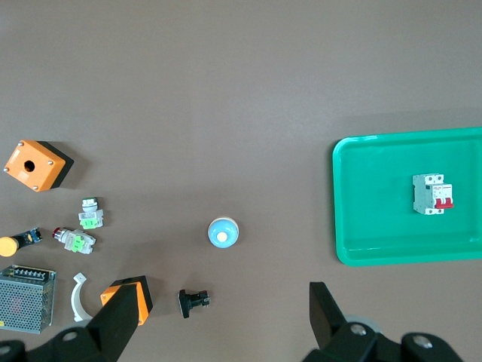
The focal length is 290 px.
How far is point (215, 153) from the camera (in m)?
0.60
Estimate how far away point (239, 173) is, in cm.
60.8
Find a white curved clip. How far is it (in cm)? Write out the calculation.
Pixel: (80, 314)
Endpoints: (76, 274), (83, 320)
Size in pixels = sqrt((83 - 76)^2 + (320 - 274)^2) = 47 px
True size ≈ 10.2 cm
Distance = focal length * true size / size in pixels = 290 * 10.2 / 47 = 62.9 cm
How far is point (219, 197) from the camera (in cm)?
61.4
